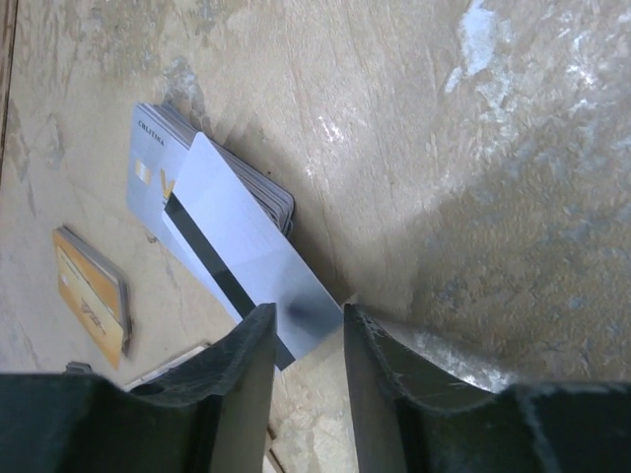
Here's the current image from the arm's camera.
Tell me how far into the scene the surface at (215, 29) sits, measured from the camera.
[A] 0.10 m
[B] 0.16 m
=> [B] 0.16 m
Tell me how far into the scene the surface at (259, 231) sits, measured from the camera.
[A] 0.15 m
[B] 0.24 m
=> [A] 0.15 m
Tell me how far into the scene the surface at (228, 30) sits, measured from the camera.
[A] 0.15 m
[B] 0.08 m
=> [A] 0.15 m
